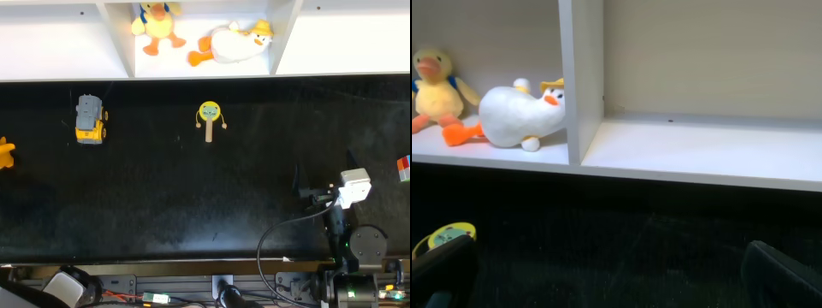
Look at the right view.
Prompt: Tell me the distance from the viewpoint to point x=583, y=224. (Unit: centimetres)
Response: 36.4 cm

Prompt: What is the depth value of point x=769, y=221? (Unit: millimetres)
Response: 372 mm

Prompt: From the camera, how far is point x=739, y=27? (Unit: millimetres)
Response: 419 mm

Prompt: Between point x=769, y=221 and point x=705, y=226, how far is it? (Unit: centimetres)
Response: 8.8 cm

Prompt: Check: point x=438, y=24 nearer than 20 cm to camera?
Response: no

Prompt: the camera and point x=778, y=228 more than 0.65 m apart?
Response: no

